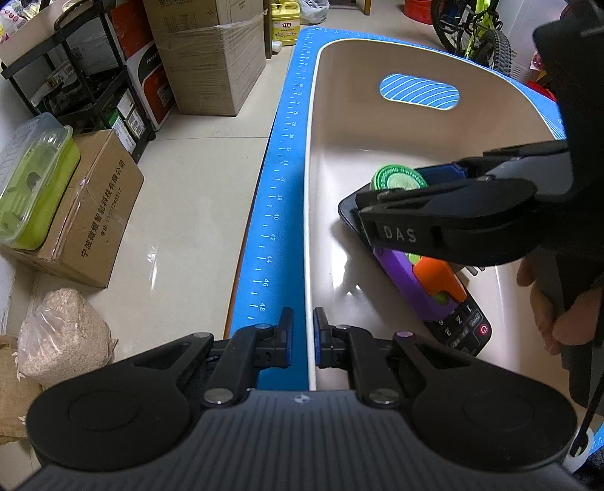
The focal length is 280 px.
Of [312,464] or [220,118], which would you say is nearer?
[312,464]

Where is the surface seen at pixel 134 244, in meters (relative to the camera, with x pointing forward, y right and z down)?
(0.722, -0.498, -0.004)

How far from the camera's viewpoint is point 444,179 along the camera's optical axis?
0.606 ft

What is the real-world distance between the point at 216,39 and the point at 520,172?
2.813 feet

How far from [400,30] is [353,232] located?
1.86 metres

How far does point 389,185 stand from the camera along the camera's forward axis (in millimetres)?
203

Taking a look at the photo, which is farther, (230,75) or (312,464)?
(230,75)

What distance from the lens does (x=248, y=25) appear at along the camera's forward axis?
2.384ft

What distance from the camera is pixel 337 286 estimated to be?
0.22 metres

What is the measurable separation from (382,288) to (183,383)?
182 mm

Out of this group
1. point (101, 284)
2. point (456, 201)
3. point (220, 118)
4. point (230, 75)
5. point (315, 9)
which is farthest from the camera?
point (315, 9)

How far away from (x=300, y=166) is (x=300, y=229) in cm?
6.6

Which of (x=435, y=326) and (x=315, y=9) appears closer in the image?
(x=435, y=326)

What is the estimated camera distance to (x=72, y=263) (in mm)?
511

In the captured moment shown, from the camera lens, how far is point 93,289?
0.66m

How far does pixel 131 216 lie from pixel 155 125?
1.230 feet

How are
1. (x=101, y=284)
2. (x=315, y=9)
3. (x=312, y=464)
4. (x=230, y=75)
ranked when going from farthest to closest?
1. (x=315, y=9)
2. (x=230, y=75)
3. (x=101, y=284)
4. (x=312, y=464)

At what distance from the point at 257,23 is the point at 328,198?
0.98 meters

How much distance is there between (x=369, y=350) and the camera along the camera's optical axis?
82mm

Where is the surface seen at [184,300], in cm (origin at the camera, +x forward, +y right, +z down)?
(66.8, -30.7, 14.1)

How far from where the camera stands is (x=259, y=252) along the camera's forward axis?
0.23 metres

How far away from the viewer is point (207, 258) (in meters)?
0.72

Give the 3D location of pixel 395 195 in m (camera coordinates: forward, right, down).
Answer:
(0.134, 0.046, -0.025)
